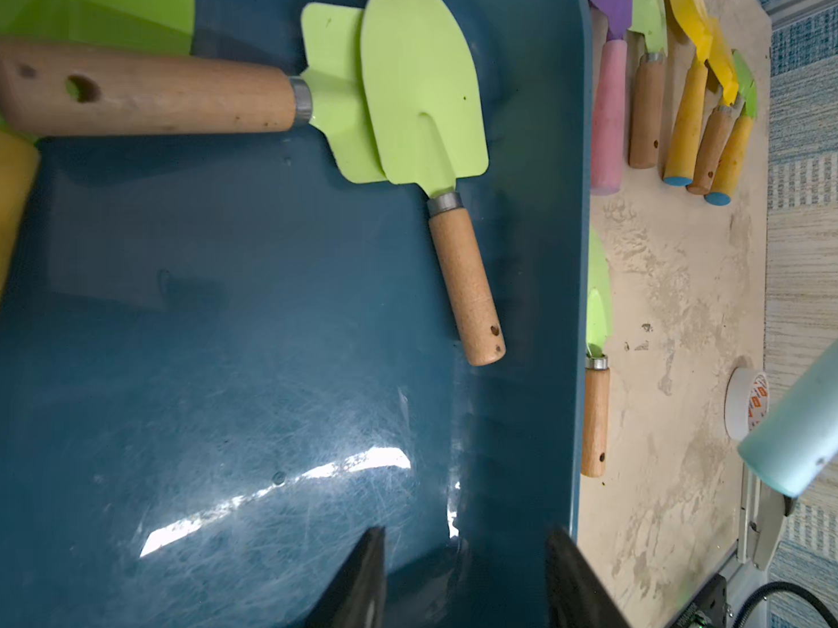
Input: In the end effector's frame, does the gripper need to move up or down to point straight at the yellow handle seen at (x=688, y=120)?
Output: In the tool frame, pointing straight at the yellow handle seen at (x=688, y=120) requires the gripper to move up.
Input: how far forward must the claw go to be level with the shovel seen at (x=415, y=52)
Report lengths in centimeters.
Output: 15.3 cm along the approach axis.
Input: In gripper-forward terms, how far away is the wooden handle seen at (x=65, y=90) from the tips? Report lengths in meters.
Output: Around 0.054 m forward.
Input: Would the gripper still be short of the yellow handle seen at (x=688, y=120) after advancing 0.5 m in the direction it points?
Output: No.
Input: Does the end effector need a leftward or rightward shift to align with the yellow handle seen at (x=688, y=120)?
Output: Right.
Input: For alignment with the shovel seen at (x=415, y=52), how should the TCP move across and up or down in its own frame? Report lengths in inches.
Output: In the end effector's frame, pointing the fingers straight at the shovel seen at (x=415, y=52) calls for a shift of 1.1 in left and 4.1 in up.
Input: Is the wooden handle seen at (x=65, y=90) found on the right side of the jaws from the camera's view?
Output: No.
